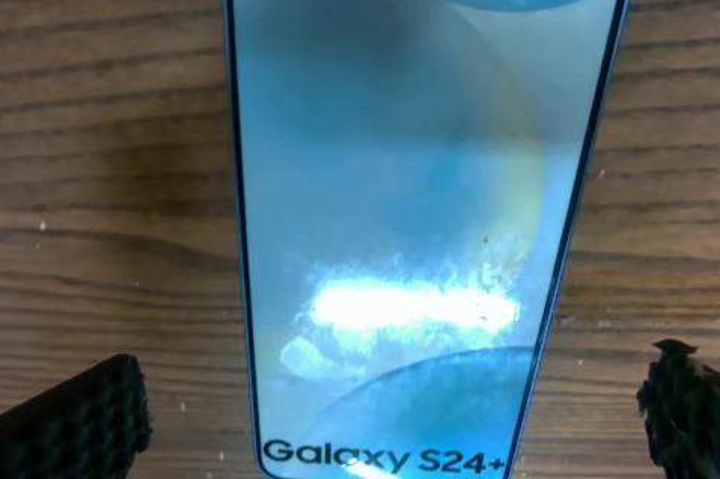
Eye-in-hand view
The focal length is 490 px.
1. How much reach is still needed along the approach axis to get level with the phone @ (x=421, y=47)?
2.7 cm
